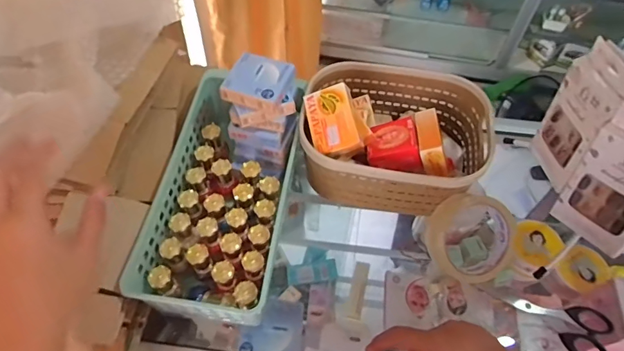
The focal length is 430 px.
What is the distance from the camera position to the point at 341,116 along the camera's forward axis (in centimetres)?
47.6

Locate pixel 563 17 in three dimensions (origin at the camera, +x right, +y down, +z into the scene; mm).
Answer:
(1009, -634, 1744)

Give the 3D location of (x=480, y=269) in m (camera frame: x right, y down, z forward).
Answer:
(0.191, 0.106, 0.491)

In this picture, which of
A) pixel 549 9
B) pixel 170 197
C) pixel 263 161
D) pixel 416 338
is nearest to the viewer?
pixel 416 338

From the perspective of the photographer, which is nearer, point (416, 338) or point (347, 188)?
point (416, 338)

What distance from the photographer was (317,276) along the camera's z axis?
92.4 cm

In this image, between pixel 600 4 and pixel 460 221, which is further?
pixel 600 4

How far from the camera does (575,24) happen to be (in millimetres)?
1776

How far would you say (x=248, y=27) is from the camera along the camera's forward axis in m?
1.227

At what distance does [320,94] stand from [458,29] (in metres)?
1.643

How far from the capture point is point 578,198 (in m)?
0.423

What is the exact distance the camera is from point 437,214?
1.560 ft

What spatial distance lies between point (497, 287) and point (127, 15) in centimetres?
66.2

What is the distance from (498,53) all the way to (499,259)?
1.639m

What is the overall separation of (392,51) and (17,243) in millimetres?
1903

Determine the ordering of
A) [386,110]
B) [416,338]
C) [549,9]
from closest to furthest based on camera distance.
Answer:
[416,338] < [386,110] < [549,9]

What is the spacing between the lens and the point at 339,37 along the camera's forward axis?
1956 mm

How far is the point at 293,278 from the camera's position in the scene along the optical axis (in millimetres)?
926

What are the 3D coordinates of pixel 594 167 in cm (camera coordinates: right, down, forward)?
(25.0, -0.7, 38.5)

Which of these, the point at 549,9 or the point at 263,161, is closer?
the point at 263,161

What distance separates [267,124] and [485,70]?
1.690m

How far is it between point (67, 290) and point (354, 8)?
1834 millimetres

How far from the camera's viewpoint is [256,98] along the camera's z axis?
0.467m
